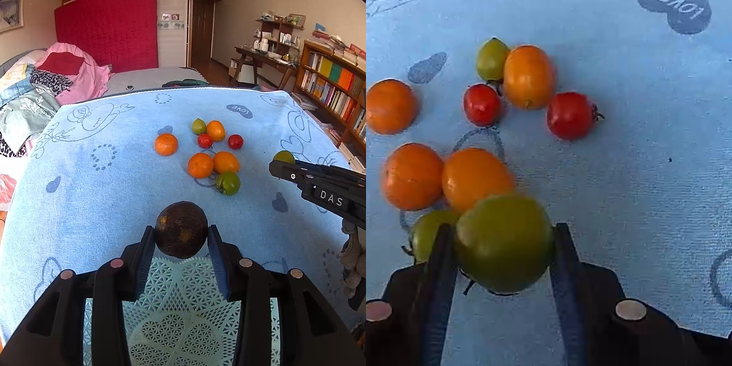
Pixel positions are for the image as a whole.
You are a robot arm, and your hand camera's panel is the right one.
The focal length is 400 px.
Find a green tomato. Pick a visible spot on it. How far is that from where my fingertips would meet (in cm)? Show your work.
Where the fingertips would meet: at (502, 247), depth: about 12.9 cm
Green tomato: at (505, 244), depth: about 10.7 cm
Forward = object depth - fingertip depth = 10.7 - 12.9 = -2.2 cm
Right of the fingertips: about 0.0 cm
Down from the fingertips: about -0.7 cm
Total distance = sqrt(forward^2 + right^2 + down^2) = sqrt((-2.2)^2 + 0.0^2 + (-0.7)^2) = 2.3 cm
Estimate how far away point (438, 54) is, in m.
0.329
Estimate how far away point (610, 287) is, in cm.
9.1
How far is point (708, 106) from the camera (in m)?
0.226
